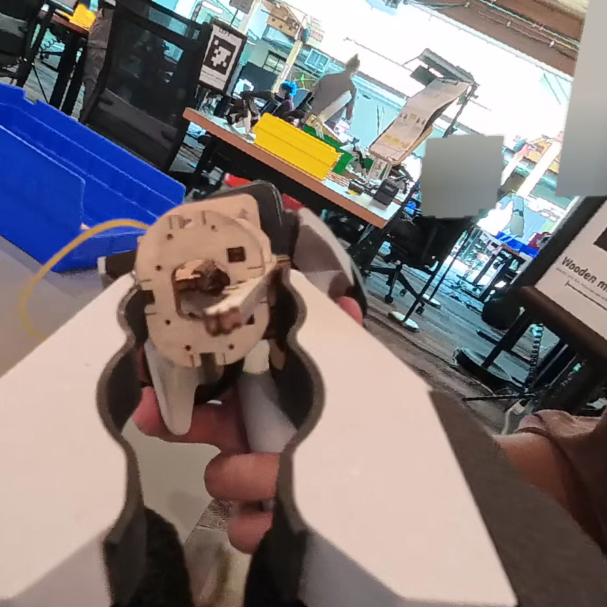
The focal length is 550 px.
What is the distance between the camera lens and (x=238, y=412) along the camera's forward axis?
0.795 feet

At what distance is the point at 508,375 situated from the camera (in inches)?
157.77

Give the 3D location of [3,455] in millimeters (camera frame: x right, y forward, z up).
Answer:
(-45, 73, -23)

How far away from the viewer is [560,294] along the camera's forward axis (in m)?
0.63

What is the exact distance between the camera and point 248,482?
0.22 metres

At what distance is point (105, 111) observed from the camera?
2266mm

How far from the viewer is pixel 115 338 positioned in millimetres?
102

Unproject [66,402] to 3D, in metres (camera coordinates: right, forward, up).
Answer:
(-0.040, 0.085, -0.017)

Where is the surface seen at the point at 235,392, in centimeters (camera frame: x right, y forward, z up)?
(-3.3, 24.3, -4.1)

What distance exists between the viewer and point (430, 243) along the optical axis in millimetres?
4009

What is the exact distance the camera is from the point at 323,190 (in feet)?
5.73

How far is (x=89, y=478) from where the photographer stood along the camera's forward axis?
0.07 m
